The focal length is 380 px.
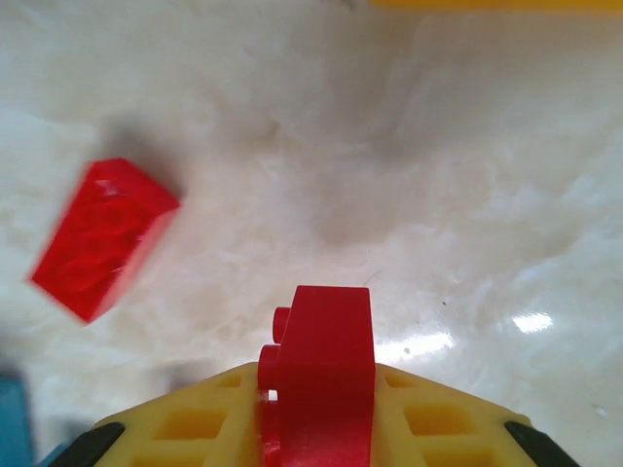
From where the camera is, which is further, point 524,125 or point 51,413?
point 51,413

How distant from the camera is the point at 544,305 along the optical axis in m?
0.151

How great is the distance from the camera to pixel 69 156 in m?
0.164

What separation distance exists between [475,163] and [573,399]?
0.111 meters

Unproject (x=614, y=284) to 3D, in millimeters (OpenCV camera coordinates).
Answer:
(116, 18, 145)

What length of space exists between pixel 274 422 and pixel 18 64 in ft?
0.573

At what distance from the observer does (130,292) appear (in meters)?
0.180

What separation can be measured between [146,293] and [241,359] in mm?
54

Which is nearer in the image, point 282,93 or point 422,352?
point 282,93

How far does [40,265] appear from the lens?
15.6 cm

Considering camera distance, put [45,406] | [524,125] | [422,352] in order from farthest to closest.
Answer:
[45,406]
[422,352]
[524,125]

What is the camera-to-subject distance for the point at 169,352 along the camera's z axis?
18.6 cm

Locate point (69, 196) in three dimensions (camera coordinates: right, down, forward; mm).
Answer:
(-108, -19, 170)

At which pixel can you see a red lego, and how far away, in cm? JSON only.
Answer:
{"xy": [325, 360], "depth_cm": 7.7}

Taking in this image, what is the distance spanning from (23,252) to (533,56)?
0.231 metres

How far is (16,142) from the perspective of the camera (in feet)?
0.546

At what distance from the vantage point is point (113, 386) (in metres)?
0.199

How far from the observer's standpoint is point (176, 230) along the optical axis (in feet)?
0.547
